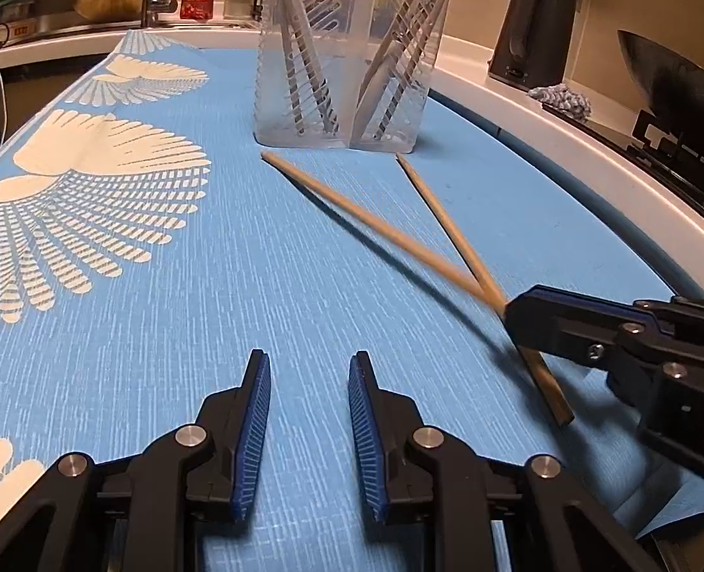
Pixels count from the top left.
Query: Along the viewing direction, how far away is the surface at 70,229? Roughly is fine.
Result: Approximately 16 centimetres.
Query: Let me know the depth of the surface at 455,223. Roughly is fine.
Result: Approximately 24 centimetres.
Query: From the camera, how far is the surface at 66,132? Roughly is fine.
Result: Approximately 23 centimetres.
